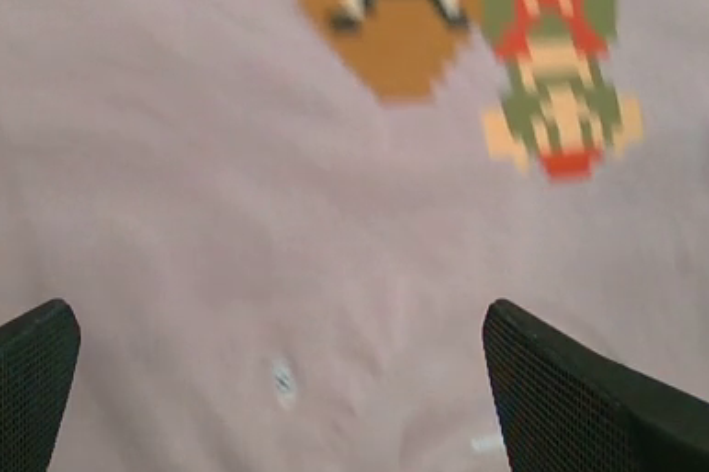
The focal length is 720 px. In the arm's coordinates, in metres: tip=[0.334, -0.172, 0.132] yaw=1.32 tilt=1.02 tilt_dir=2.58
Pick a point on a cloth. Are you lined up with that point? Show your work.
Cloth: pixel (177, 78)
Where the gripper would land if it went straight down: (137, 300)
Gap right in the image ≈ 0.012 m
Gap up in the image ≈ 0.081 m
Image right, in the arm's axes = (cos(yaw), sin(yaw)) = (cos(1.32), sin(1.32)) = (0.248, 0.969)
Image up, in the arm's axes = (-sin(yaw), cos(yaw)) = (-0.969, 0.248)
Move = gap right * image right + gap up * image up = 0.012 * (0.248, 0.969) + 0.081 * (-0.969, 0.248) = (-0.076, 0.032) m
New position = tip + move = (0.334, -0.172) + (-0.076, 0.032) = (0.258, -0.140) m
Distance to move = sqrt((-0.076)^2 + 0.032^2) = 0.082 m
Lined up (within 0.02 m)? 0.082 >= 0.02, so no
